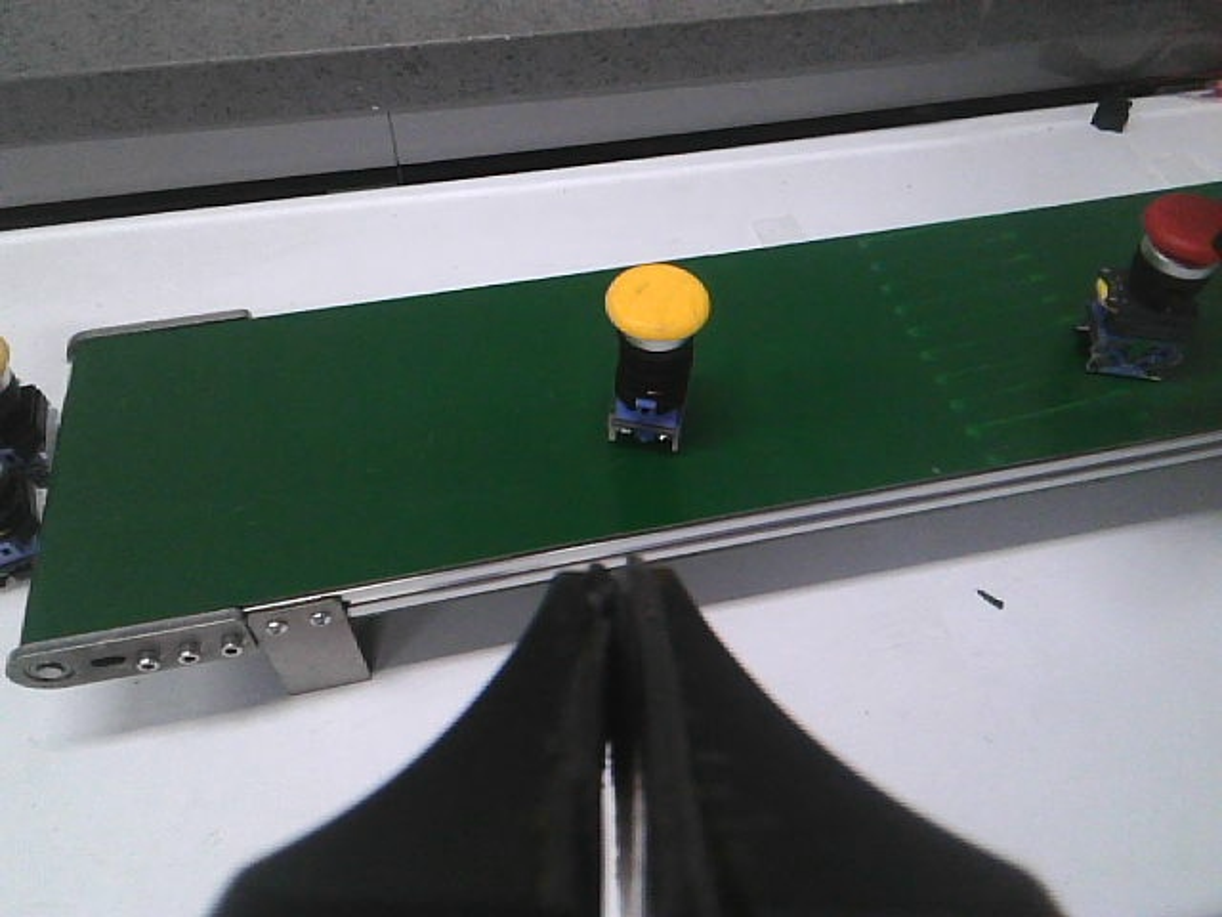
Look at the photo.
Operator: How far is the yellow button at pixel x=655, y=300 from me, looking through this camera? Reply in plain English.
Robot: It's about 13.0 in away.
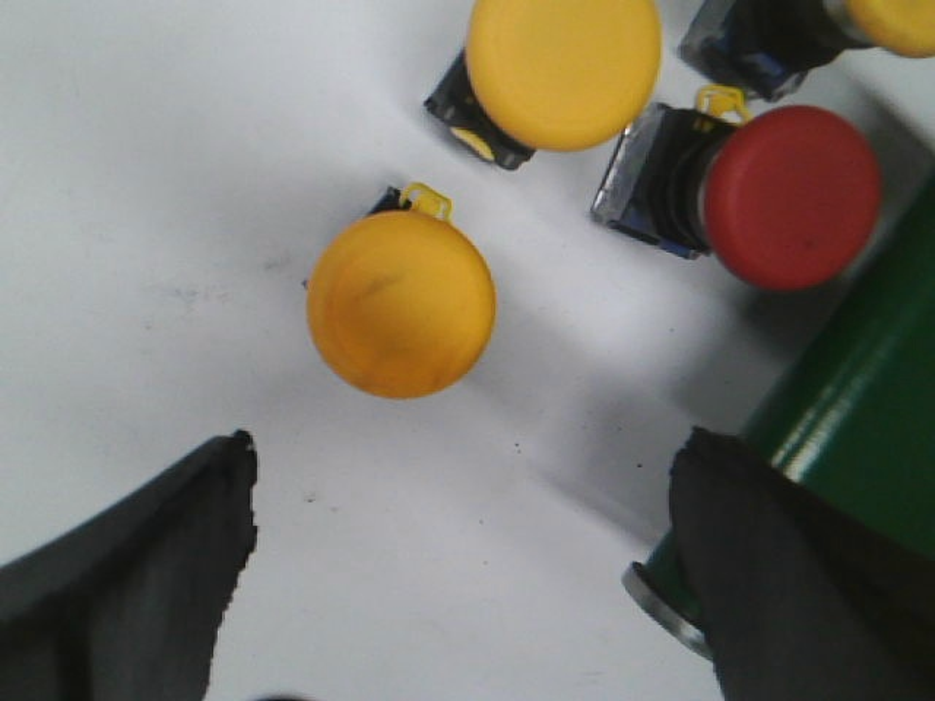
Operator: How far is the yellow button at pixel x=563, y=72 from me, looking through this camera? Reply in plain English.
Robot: It's about 5.4 in away.
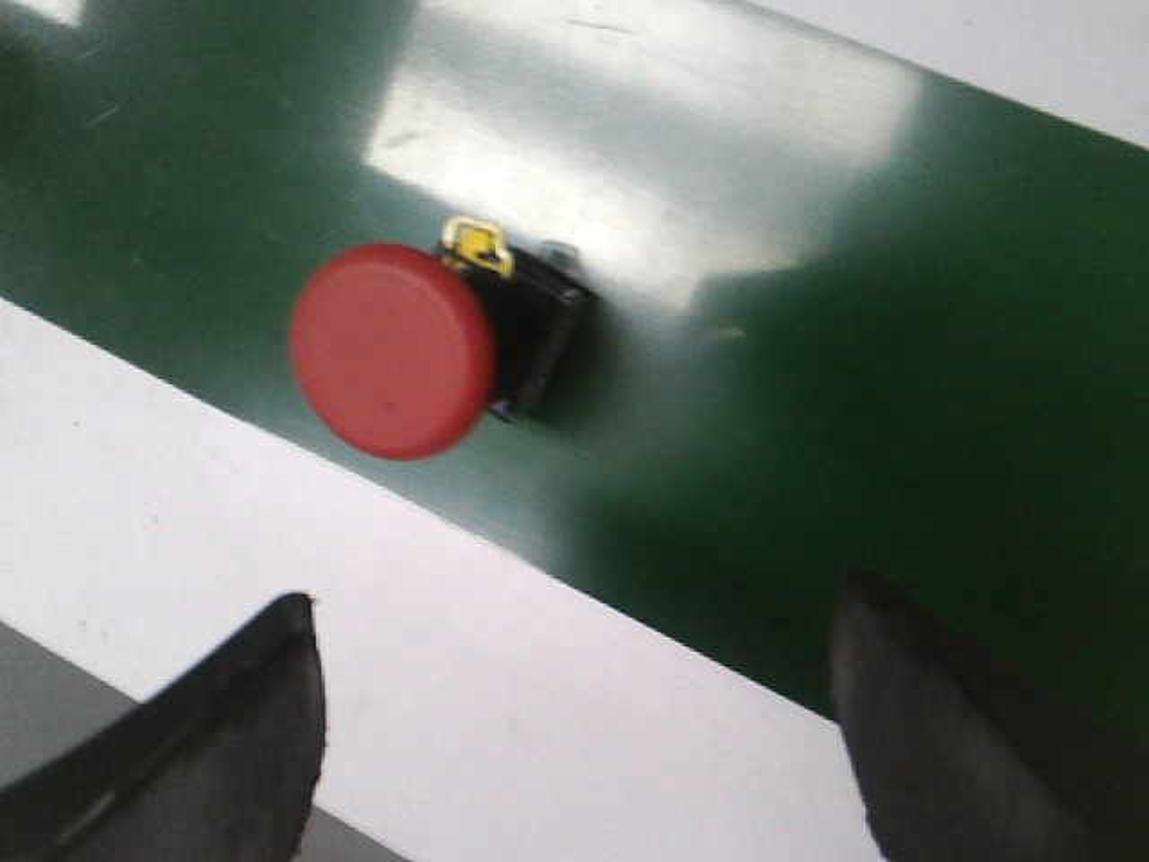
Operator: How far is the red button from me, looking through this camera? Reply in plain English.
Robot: It's about 6.8 in away.
